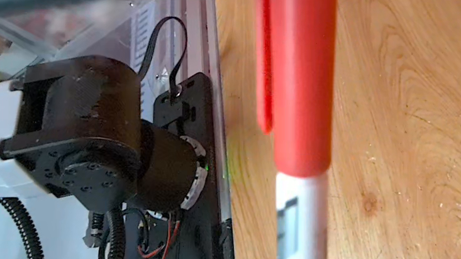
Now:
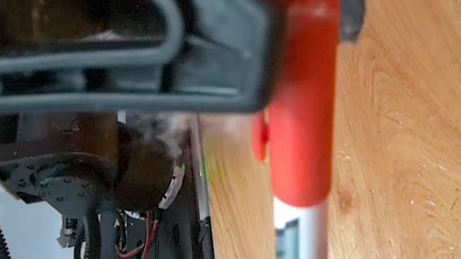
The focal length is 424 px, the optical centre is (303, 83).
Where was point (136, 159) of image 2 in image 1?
[159, 155]
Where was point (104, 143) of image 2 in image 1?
[125, 130]
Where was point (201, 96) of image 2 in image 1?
moved
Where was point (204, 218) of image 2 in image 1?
[225, 220]
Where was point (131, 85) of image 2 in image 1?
moved
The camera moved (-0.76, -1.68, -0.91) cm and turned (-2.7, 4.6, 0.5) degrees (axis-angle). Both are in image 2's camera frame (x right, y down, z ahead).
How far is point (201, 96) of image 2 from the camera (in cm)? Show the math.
Same point in image 1: it moved, so can't triangulate
Depth by eye ≈ 6.2 cm
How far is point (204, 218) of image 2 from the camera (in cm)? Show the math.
Same point in image 1: (225, 220)
Lens distortion: small, but non-square pixels can throw off triangulation
Depth by eye ≈ 35.8 cm
